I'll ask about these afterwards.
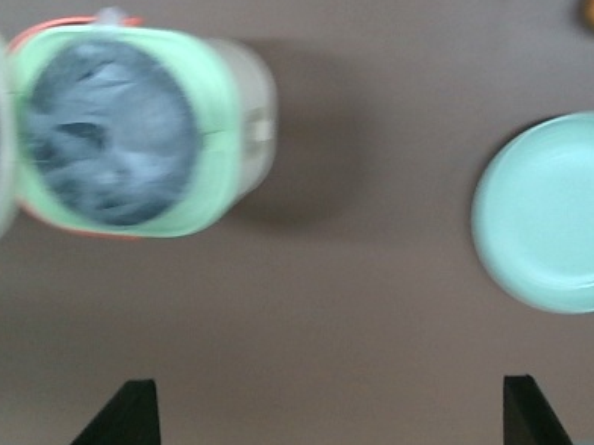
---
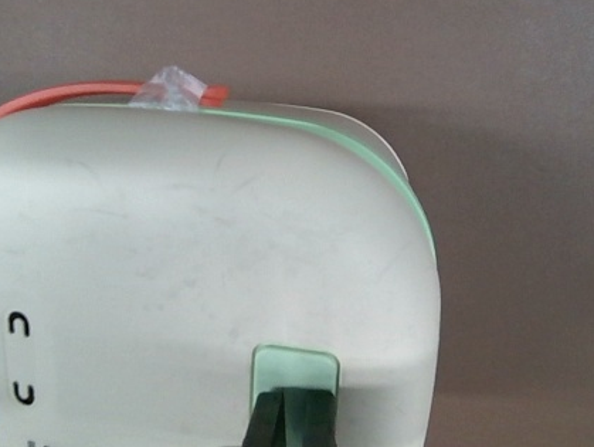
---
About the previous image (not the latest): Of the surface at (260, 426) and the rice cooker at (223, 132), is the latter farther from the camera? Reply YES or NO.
NO.

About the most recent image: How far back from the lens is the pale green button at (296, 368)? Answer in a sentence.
The distance from the camera to the pale green button at (296, 368) comes out to 16.0 cm.

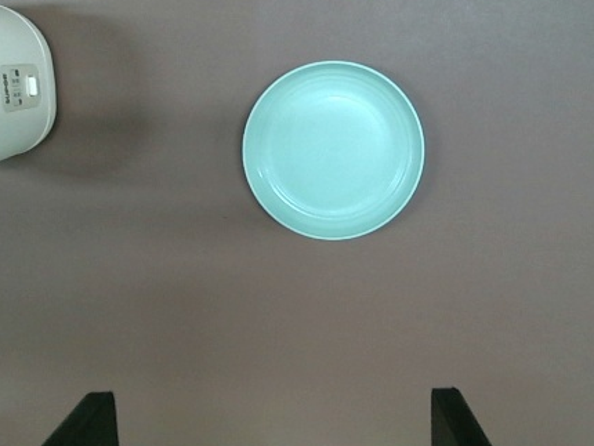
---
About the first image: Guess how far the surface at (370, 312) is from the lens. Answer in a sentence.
Measured from the camera, the surface at (370, 312) is 63.5 cm away.

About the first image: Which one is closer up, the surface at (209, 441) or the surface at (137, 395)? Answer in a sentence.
Comparing how far the surface at (209, 441) and the surface at (137, 395) are from the camera, the nearer is the surface at (137, 395).

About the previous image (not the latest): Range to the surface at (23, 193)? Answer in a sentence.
The camera is separated from the surface at (23, 193) by 17.4 cm.

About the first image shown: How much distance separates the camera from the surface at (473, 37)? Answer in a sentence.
By my estimate, the surface at (473, 37) is 53.7 cm from the camera.

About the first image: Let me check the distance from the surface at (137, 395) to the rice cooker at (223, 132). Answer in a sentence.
The real-world distance between the surface at (137, 395) and the rice cooker at (223, 132) is approximately 32.6 cm.

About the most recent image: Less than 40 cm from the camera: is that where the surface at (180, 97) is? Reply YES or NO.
NO.

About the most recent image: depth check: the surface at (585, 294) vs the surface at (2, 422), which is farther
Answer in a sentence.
Between the surface at (585, 294) and the surface at (2, 422), the greater distance from the camera belongs to the surface at (2, 422).

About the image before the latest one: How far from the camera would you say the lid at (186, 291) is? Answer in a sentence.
The image puts the lid at (186, 291) at a depth of 16.8 cm.

